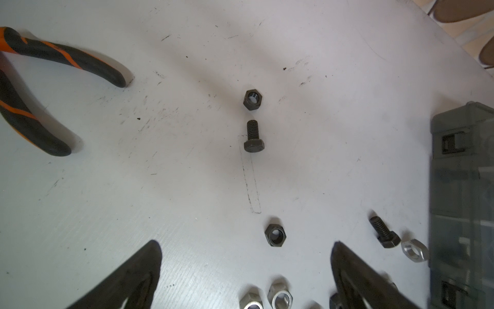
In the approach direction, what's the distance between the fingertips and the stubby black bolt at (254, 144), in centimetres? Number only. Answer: 11.5
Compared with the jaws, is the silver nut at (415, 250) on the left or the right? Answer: right
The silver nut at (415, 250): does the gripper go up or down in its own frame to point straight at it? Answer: down
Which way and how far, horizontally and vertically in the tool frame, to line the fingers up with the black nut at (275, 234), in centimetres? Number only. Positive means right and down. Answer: (3.5, 8.1)
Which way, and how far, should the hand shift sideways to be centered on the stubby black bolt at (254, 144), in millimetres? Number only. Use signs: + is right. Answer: 11
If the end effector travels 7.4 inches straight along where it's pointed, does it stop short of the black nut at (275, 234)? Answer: No.
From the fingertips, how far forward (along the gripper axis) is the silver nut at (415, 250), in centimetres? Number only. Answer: 8.4
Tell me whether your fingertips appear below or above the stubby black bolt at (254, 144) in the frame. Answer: Below.
